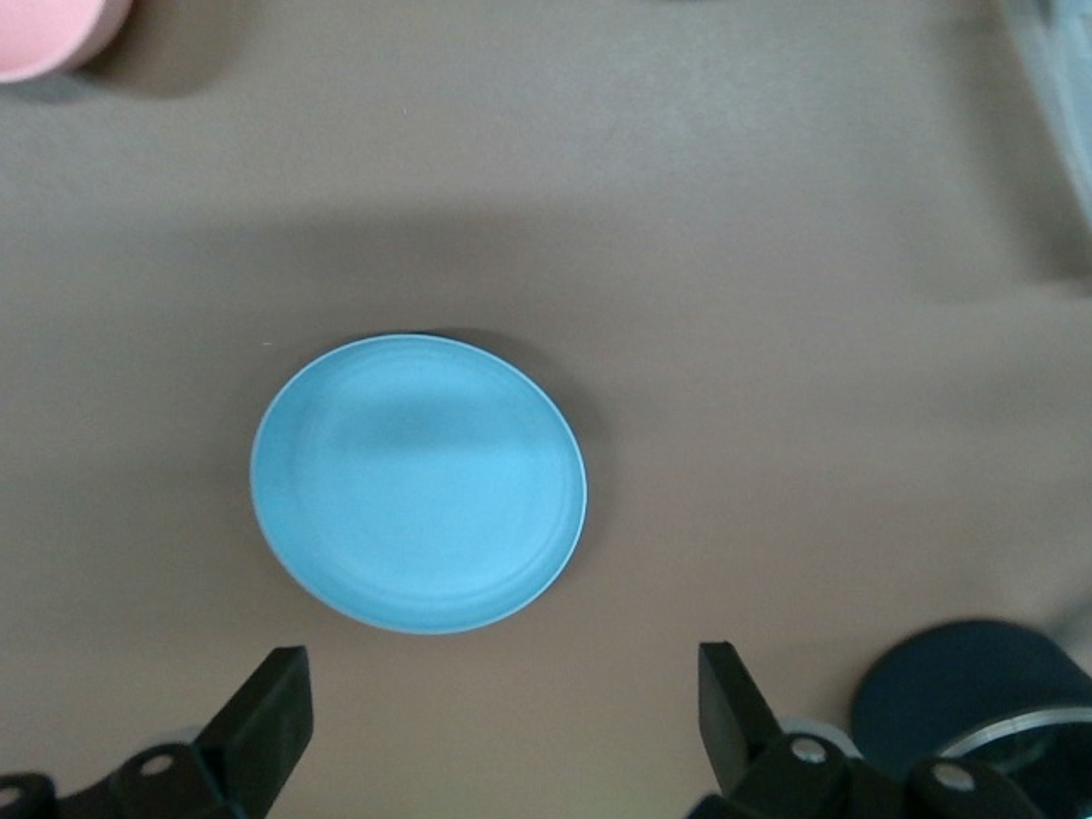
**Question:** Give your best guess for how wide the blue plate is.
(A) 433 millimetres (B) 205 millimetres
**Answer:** (B) 205 millimetres

